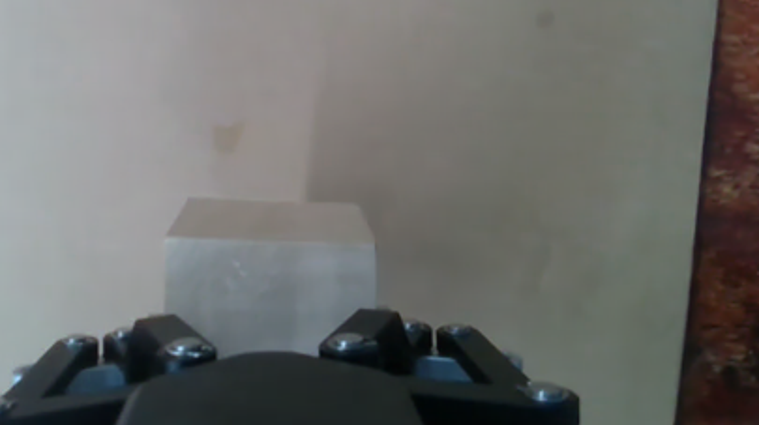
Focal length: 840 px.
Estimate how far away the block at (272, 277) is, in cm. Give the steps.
True size ≈ 4.5 cm
Edges: (165, 277), (375, 277)
Size in the image = 375 - 165 = 210 px
Distance = focal length · true size / size in the image = 840 · 4.5 / 210 = 18.0 cm
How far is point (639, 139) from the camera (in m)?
0.333
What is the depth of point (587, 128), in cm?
33.3
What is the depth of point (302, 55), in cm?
33.1
